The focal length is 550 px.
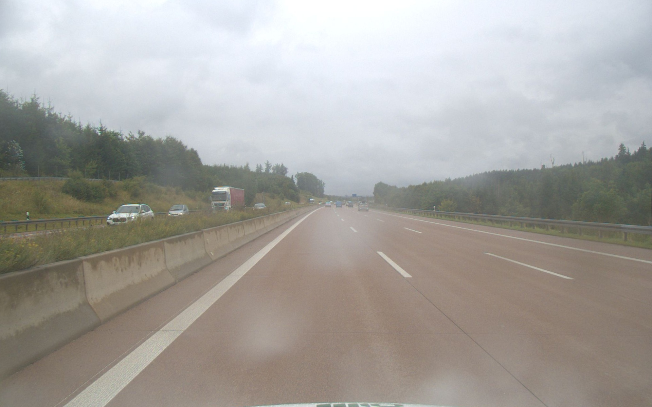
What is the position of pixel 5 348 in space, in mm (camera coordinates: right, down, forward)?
(-2865, 1247, 4822)

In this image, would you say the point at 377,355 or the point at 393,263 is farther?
the point at 393,263

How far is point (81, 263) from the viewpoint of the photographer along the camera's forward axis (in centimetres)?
662

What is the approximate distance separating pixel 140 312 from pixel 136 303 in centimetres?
44

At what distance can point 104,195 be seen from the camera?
70.5 metres

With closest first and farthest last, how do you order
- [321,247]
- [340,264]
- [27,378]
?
[27,378], [340,264], [321,247]

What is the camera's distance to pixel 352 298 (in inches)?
344

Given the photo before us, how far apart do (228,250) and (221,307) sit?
26.5ft

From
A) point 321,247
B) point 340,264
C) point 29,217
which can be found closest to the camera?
point 340,264

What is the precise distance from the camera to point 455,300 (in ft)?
28.7

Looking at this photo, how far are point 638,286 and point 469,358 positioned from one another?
6.71 meters

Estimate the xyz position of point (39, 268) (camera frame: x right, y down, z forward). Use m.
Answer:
(-3.07, 0.68, 5.77)

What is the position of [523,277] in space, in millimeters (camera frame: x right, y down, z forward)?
(4065, 1571, 11610)

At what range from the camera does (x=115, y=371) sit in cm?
489

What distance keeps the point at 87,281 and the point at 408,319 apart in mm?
4074

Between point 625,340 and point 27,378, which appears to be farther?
point 625,340

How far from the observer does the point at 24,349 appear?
5082 millimetres

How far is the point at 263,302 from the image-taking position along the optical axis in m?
8.48

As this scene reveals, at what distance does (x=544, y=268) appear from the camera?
1322cm

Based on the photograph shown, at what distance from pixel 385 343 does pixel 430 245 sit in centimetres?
1450

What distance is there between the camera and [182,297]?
8788 millimetres

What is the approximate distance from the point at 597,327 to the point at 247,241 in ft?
47.4

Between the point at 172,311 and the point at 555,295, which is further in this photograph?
the point at 555,295
